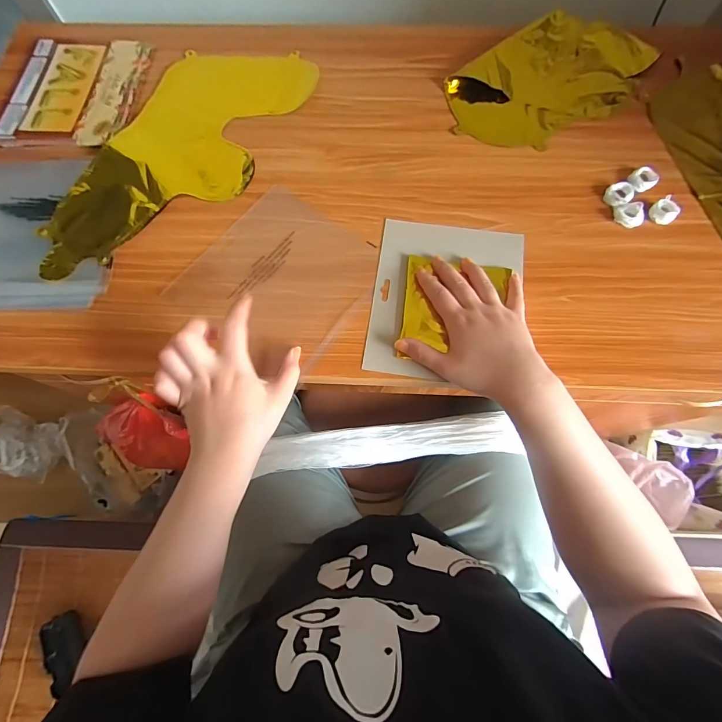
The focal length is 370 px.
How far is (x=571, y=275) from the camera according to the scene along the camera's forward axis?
0.424 m

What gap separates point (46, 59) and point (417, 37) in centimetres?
53.8

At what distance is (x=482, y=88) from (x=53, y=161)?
567 millimetres

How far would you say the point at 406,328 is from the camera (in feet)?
1.319

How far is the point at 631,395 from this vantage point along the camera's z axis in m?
0.511

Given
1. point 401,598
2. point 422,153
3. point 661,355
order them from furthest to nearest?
1. point 422,153
2. point 661,355
3. point 401,598

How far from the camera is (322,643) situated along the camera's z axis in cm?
27.4

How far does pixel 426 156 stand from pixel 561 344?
28.6 centimetres

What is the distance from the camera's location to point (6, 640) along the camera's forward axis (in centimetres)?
59.7

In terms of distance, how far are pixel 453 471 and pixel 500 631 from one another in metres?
0.307

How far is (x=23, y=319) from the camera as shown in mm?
410

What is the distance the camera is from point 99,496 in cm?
100.7

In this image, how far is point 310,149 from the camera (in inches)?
18.96

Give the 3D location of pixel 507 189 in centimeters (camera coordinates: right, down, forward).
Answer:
(18.0, -21.0, 45.3)

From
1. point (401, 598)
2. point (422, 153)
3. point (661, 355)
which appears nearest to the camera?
point (401, 598)

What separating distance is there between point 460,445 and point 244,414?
0.358 meters

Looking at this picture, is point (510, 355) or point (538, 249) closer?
point (510, 355)

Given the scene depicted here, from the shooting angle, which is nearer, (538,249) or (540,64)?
(538,249)

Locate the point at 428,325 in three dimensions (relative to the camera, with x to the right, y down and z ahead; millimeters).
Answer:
(73, -38, 400)

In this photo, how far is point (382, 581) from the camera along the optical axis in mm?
367

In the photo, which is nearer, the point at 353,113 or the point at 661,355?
the point at 661,355

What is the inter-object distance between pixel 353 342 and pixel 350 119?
0.323 meters

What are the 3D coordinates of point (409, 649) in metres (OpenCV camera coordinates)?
(0.034, 0.203, 0.266)
